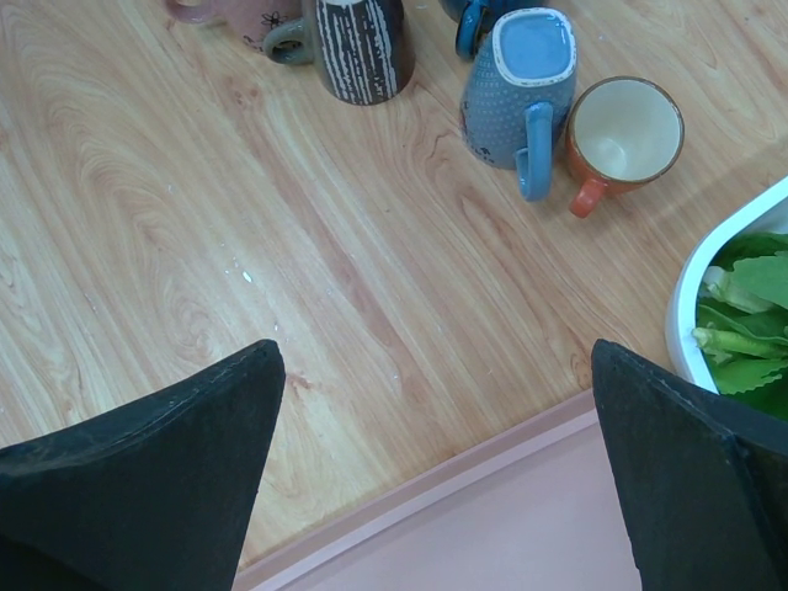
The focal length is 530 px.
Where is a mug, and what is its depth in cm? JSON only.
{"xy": [520, 89], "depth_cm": 26.8}
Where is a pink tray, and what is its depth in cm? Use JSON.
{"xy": [505, 522], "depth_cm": 31.1}
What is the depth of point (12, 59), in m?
0.357
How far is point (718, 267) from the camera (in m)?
0.288
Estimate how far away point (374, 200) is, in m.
0.348
